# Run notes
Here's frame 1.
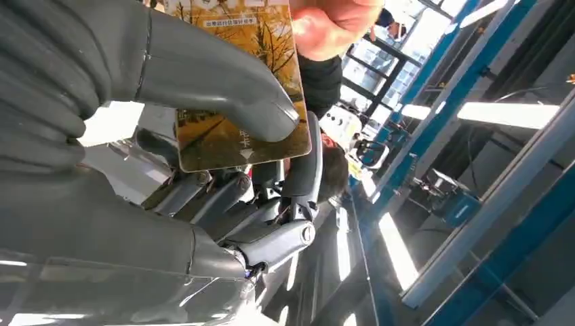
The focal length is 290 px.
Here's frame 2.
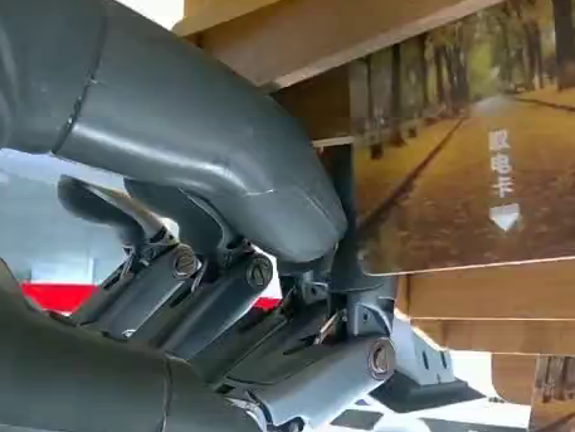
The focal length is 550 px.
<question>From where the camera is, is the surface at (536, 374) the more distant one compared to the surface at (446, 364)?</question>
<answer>no</answer>
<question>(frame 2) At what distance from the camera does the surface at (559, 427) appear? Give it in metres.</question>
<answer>I'd estimate 0.15 metres.</answer>
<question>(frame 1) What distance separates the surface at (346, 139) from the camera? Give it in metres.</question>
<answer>The surface at (346, 139) sits about 2.28 metres away.</answer>
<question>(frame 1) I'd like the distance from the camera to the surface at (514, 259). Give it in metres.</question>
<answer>1.82 metres from the camera.</answer>
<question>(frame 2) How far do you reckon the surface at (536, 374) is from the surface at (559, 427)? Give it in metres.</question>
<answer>approx 0.02 metres</answer>
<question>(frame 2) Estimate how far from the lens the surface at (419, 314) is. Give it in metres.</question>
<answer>0.17 metres.</answer>
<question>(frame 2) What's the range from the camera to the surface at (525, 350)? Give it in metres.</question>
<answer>Roughly 0.17 metres from the viewpoint.</answer>
